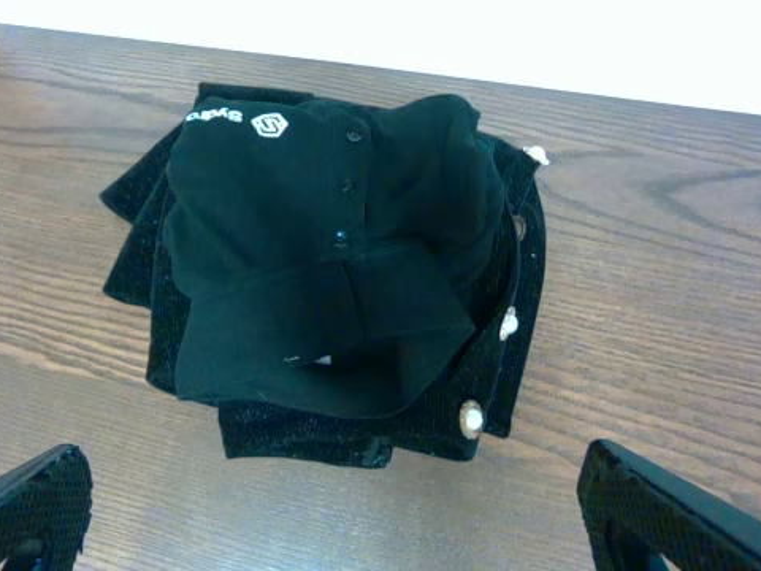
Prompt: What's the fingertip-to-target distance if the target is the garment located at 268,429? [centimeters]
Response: 25.4 centimeters

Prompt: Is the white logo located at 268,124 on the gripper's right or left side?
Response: Left

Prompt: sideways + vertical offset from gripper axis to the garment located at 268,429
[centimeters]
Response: Left: 3.6 centimeters; down: 16.1 centimeters

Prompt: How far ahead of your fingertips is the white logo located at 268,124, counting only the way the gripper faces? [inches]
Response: 11.6 inches

